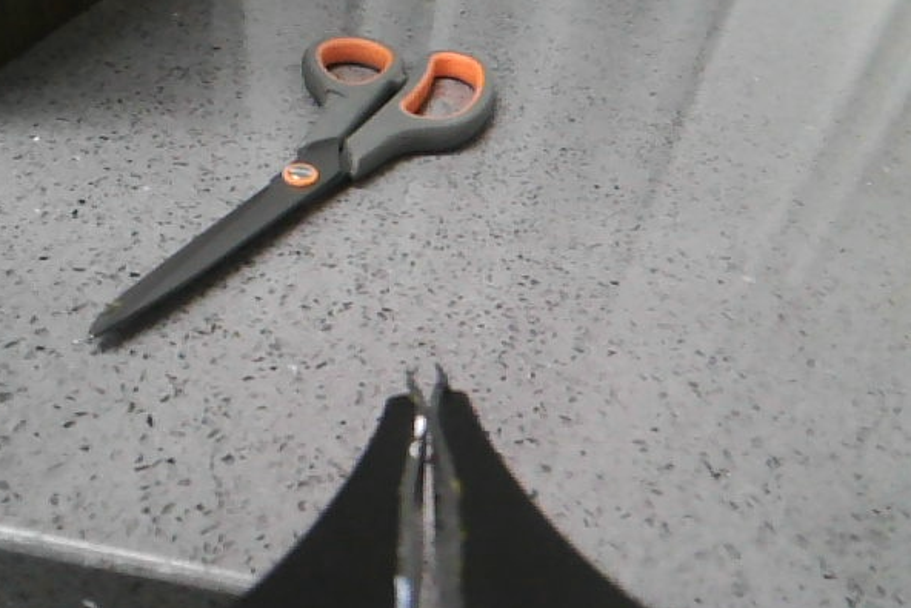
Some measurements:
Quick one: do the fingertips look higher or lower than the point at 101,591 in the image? higher
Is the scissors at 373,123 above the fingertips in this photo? yes
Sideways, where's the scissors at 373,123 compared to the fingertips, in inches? left 0.7
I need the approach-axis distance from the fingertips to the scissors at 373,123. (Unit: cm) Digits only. 14.7
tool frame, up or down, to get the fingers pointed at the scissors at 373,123 up
